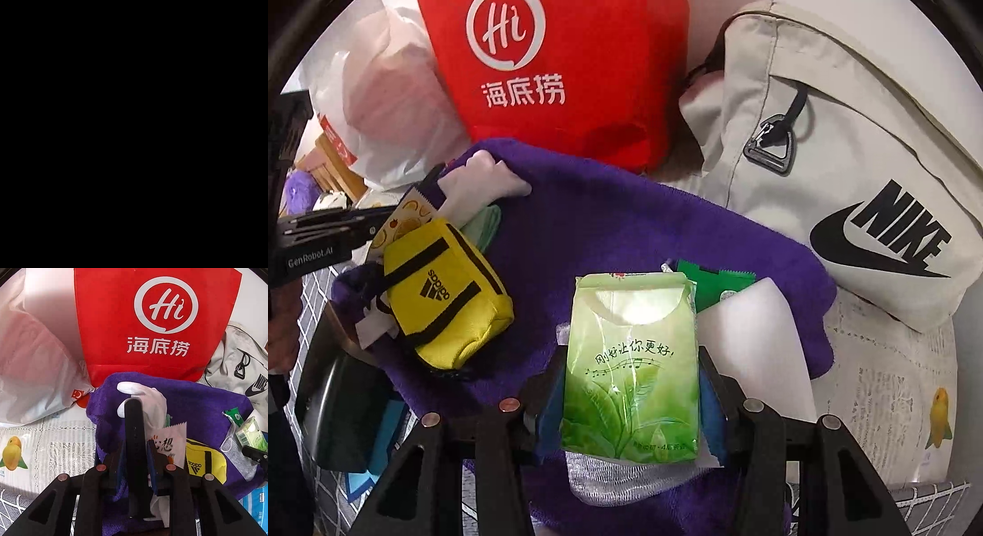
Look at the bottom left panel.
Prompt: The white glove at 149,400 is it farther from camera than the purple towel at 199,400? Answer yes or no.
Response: no

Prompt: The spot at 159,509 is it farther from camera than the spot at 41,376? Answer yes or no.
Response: no

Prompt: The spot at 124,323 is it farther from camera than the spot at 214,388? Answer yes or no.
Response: no

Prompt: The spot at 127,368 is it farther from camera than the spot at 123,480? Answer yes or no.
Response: yes

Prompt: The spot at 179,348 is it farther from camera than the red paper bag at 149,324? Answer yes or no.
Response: yes

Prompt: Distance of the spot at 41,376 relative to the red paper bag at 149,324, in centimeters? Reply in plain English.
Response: The 3D distance between the red paper bag at 149,324 and the spot at 41,376 comes to 15.4 centimeters.

